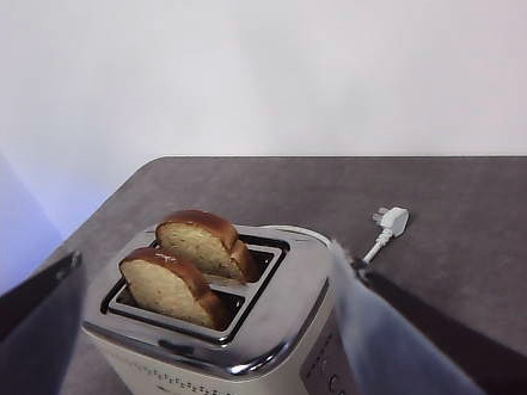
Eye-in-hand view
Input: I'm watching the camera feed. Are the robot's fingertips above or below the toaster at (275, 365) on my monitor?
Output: In the picture, the robot's fingertips are above the toaster at (275, 365).
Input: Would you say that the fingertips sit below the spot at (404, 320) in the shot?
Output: No.
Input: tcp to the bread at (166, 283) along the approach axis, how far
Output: Approx. 28.1cm.
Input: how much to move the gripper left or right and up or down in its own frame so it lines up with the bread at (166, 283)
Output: Shift 3.8cm to the left and 19.4cm down.
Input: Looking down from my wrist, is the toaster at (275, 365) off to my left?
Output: No.
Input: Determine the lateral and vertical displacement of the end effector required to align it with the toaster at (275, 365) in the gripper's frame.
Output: Shift 4.7cm to the right and 20.7cm down.
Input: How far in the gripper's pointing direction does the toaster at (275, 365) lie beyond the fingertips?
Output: It's 19.5cm.
